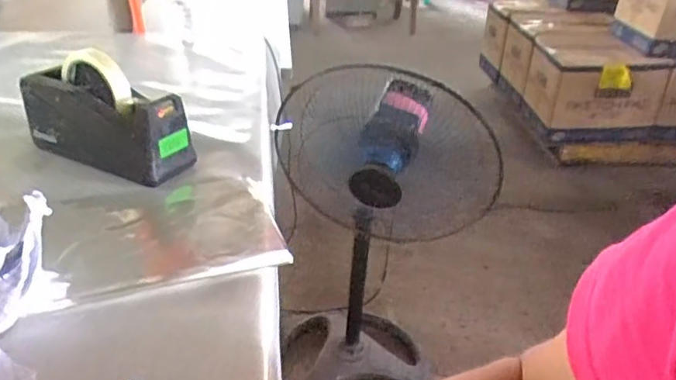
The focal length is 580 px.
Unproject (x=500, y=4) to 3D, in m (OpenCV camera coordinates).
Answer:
(0.666, -0.761, 2.362)

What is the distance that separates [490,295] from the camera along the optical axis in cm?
168.3

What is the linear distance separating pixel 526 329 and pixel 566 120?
0.794 m

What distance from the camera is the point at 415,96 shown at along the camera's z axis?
1.039 meters

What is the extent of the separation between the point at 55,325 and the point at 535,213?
1690 mm

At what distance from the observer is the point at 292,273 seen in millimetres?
1630

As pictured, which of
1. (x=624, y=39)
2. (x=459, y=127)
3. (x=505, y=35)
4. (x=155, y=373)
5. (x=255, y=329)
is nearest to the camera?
(x=155, y=373)

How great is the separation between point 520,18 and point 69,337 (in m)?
2.186

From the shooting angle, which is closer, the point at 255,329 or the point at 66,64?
the point at 255,329

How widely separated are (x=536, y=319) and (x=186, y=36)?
115.5cm

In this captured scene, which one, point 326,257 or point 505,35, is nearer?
point 326,257

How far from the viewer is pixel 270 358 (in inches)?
17.89

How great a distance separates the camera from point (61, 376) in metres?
0.412

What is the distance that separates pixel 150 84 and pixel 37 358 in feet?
1.849

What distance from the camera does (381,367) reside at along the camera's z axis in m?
1.375

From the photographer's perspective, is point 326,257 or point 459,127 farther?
point 326,257

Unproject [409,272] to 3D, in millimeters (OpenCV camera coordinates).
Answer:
(208, 239, 1667)

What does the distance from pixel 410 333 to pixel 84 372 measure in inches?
46.39

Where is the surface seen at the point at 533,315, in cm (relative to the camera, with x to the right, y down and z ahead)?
(54.3, 34.7, 159.5)

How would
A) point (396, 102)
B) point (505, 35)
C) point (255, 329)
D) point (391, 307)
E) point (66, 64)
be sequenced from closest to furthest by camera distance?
1. point (255, 329)
2. point (66, 64)
3. point (396, 102)
4. point (391, 307)
5. point (505, 35)

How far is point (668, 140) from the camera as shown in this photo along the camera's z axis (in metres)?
2.012

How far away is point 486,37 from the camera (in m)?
2.531

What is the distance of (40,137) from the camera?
2.230 feet
